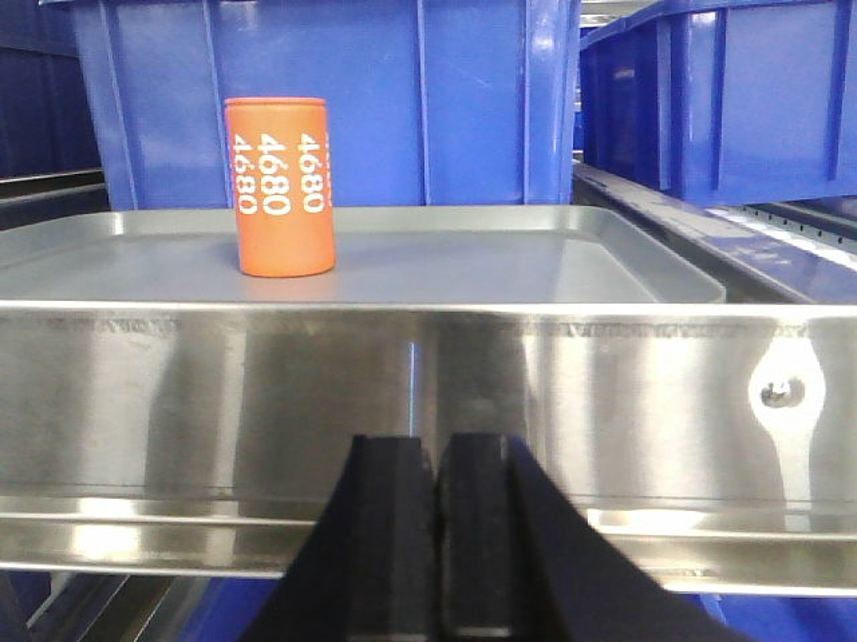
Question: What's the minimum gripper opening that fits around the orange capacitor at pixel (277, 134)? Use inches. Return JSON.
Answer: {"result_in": 1.7}

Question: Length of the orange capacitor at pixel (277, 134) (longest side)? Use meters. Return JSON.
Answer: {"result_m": 0.080}

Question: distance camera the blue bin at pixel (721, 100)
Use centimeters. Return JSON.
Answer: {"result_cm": 54.0}

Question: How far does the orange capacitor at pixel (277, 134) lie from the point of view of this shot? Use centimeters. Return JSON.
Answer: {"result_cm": 28.8}

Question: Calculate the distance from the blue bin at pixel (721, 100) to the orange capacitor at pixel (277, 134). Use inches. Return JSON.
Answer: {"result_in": 15.9}

